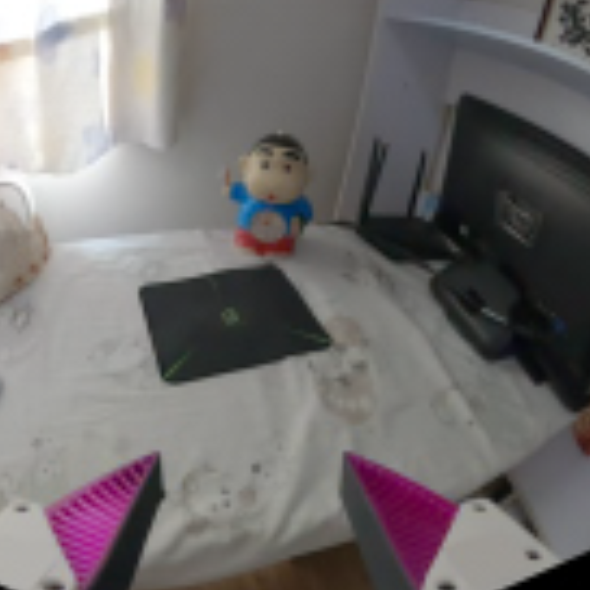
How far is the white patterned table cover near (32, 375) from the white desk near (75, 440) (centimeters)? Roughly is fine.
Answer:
12 centimeters.
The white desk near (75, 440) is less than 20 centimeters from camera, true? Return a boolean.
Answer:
False
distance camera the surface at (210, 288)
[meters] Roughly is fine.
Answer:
0.60 meters.
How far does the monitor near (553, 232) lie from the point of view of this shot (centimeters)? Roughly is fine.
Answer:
49 centimeters.
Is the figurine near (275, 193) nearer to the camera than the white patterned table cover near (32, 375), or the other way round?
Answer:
The white patterned table cover.
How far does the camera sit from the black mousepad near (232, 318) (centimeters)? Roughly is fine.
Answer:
56 centimeters.
